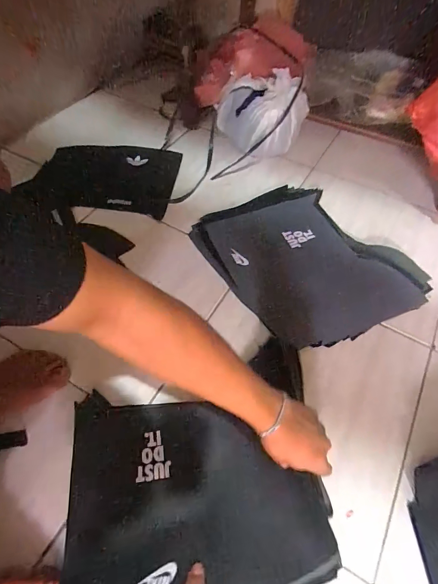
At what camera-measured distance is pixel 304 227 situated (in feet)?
2.509

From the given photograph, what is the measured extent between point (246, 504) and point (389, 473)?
0.237 m

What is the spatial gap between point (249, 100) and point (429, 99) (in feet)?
1.313

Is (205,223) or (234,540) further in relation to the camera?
(205,223)

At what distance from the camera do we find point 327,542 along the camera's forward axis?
420 mm

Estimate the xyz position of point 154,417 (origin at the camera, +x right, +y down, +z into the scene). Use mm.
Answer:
(-102, 201, 549)

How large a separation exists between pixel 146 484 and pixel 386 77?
1107 mm

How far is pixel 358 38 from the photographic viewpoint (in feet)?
2.751

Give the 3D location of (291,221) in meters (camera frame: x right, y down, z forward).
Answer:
(0.166, -0.163, 0.774)

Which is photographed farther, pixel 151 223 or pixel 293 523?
pixel 151 223

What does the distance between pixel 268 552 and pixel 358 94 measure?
1.070m

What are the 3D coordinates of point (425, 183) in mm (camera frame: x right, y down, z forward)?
(508, -266, 822)

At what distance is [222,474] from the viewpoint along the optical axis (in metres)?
0.503

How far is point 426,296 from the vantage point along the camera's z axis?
27.50 inches

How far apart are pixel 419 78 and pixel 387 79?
7.8cm

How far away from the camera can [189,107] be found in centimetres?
100.4

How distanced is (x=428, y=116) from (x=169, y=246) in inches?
22.97

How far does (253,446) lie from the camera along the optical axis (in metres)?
0.517

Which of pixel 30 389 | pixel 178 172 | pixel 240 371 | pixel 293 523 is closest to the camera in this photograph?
pixel 240 371

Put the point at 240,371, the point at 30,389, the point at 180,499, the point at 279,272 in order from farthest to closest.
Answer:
the point at 279,272
the point at 30,389
the point at 180,499
the point at 240,371

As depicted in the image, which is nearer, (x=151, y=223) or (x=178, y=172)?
(x=151, y=223)

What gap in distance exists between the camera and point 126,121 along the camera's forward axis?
993mm

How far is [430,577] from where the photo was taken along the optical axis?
0.464 m
